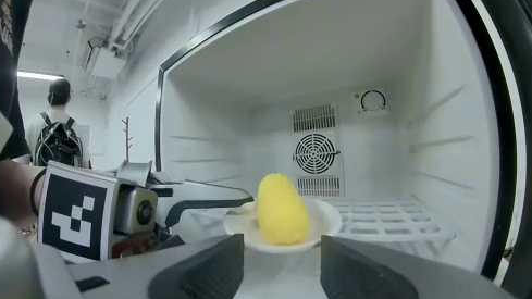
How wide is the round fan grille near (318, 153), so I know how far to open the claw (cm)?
8.1 cm

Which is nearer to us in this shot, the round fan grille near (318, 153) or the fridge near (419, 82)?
the fridge

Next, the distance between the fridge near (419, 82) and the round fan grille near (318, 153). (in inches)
8.2 in

